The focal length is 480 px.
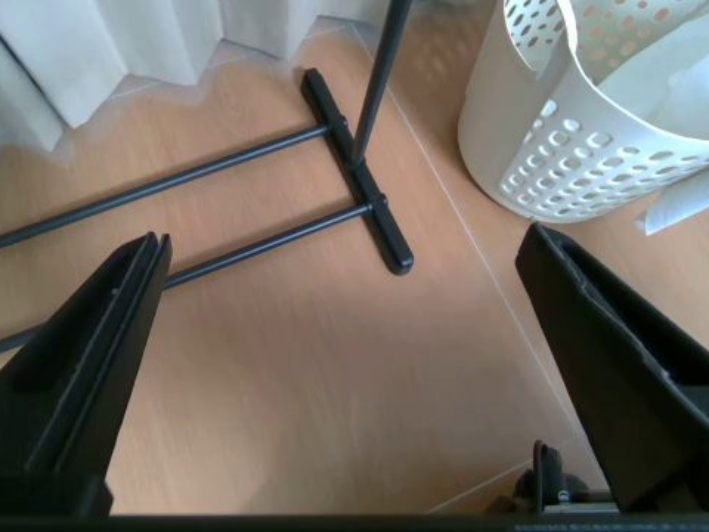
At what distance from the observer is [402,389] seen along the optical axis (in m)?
0.753

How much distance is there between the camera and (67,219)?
0.745 m

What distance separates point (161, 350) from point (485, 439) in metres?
0.509

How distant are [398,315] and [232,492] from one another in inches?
14.27

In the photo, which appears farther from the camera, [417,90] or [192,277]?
[417,90]

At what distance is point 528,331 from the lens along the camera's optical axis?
0.810 m

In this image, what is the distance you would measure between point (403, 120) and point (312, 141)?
0.178 meters

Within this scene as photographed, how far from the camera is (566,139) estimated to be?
0.634 meters

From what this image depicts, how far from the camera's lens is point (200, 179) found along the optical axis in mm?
819

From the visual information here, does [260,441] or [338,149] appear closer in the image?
[260,441]

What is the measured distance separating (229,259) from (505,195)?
46.3cm

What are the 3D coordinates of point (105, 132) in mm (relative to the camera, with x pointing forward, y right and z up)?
(817, -444, 239)

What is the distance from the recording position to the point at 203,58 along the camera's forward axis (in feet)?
2.599

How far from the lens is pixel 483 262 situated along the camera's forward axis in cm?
84.2

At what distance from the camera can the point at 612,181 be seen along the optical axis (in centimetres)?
68.1

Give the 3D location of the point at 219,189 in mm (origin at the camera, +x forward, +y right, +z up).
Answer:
(816, -235, 132)

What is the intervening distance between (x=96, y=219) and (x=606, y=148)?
75.4cm

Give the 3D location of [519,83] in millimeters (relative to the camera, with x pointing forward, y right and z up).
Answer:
(627, 204, 229)

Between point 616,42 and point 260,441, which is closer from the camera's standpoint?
point 260,441

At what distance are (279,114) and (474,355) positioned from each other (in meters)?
0.540

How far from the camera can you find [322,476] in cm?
69.3
